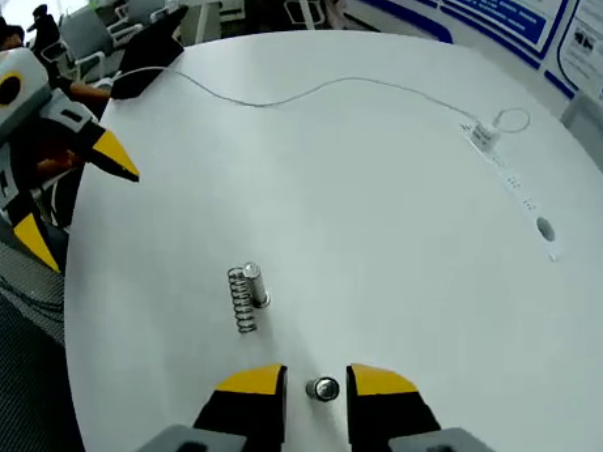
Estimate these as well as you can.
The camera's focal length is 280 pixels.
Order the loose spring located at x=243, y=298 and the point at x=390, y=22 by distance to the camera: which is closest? the loose spring located at x=243, y=298
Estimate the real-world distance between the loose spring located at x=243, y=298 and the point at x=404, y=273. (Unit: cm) 14.3 centimetres
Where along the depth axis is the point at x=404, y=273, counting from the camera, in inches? 9.3 inches
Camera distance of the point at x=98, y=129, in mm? 162 millimetres
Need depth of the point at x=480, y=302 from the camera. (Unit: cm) 22.1 centimetres
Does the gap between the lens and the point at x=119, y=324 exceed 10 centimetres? yes
